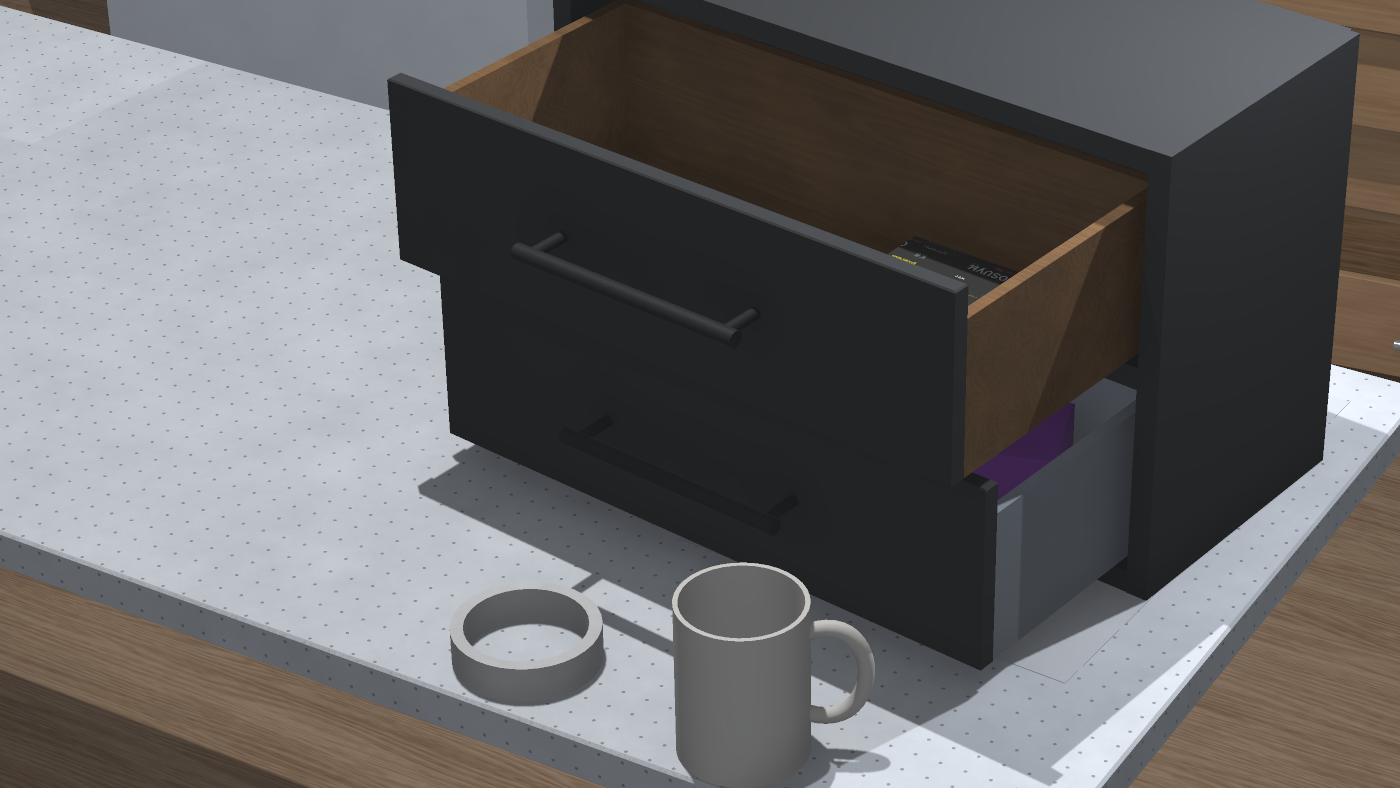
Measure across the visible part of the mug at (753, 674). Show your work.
True size ≈ 11.4 cm
Endpoints: (674, 677), (874, 671)
Apparent size = √((874 − 674)² + (677 − 671)²) = 200 px
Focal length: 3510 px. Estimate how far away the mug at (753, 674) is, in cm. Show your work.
Distance = focal length × true size / apparent size = 3510 × 11.4 / 200 = 200.1 cm
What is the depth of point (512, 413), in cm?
225.9
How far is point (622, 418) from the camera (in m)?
2.190
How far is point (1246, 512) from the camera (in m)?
2.230
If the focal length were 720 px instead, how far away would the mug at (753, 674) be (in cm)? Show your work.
Distance = focal length × true size / apparent size = 720 × 11.4 / 200 = 41.0 cm
